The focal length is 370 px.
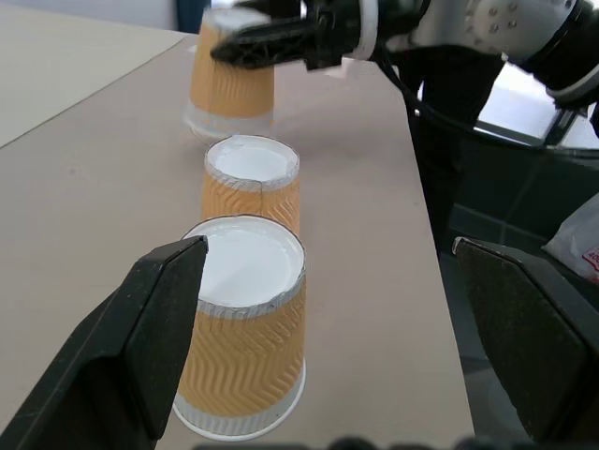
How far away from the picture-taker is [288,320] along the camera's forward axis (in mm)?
142

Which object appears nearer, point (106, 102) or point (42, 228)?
point (42, 228)

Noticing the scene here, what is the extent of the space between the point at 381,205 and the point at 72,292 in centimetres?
24.8

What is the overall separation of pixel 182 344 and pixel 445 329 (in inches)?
7.71

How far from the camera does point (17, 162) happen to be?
0.323 metres

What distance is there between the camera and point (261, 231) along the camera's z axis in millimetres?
156

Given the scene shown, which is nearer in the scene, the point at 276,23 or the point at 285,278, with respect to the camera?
the point at 285,278

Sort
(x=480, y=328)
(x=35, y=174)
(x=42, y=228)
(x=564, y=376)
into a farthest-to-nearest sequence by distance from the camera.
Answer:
1. (x=35, y=174)
2. (x=42, y=228)
3. (x=480, y=328)
4. (x=564, y=376)

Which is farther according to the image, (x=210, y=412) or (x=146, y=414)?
(x=210, y=412)

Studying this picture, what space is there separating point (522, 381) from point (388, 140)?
1.309 ft

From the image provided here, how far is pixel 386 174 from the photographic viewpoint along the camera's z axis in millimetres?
378

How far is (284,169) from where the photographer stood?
204 mm

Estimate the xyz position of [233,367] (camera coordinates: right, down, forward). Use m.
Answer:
(-0.025, 0.053, 0.139)

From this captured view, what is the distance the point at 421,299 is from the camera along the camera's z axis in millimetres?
252

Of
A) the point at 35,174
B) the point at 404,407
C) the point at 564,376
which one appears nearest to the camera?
the point at 564,376

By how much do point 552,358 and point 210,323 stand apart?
0.099 m

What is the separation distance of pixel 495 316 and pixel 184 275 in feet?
0.234

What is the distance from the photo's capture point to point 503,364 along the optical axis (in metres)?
0.077

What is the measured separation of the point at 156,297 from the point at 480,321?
72mm

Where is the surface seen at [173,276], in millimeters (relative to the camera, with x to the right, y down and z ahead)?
(-27, 11, 78)

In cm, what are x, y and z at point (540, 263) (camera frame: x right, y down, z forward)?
(5.1, 0.8, 7.7)

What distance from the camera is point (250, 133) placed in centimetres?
32.0

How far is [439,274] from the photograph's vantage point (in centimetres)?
27.2
